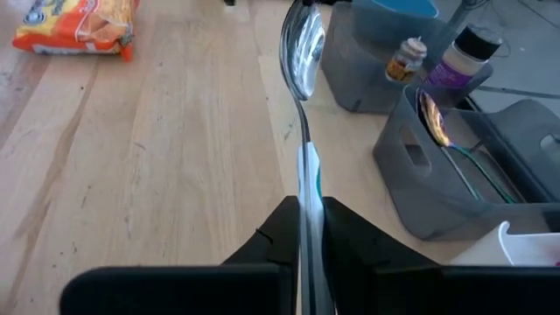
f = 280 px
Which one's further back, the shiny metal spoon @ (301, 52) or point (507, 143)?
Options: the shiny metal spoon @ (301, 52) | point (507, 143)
point (507, 143)
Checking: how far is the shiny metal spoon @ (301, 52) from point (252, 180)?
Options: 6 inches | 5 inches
6 inches
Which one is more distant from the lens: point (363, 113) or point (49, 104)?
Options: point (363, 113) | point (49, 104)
point (363, 113)
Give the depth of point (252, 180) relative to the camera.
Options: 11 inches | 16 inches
11 inches
